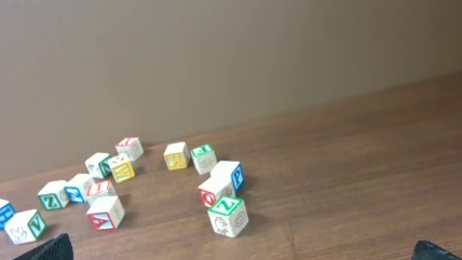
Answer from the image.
Query: Find the true width of the pale cube seen at (229, 219).
Result: 4.7 cm
